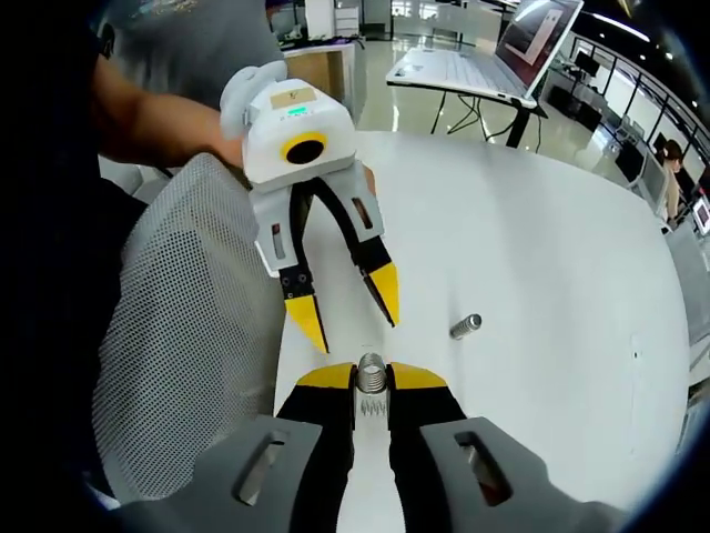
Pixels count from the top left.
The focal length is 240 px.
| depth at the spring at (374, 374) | 4.3 in |
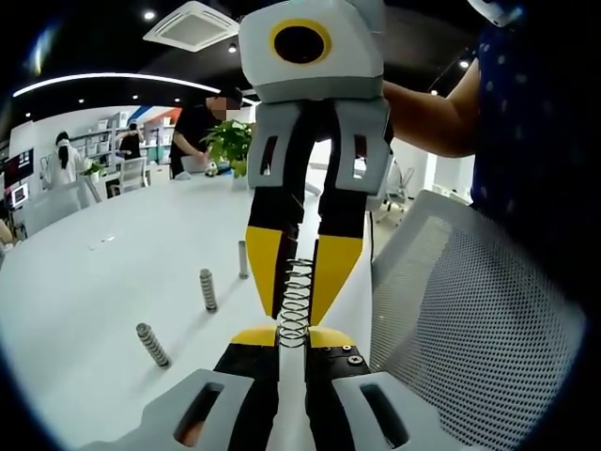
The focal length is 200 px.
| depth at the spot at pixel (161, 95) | 121.3 in |
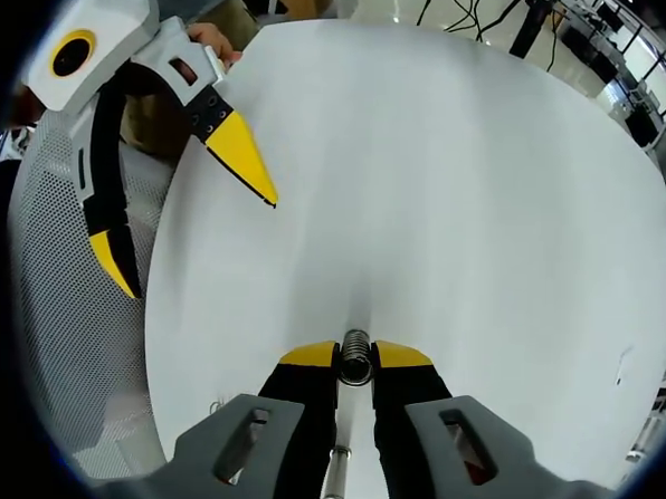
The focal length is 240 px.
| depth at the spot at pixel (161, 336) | 6.1 in |
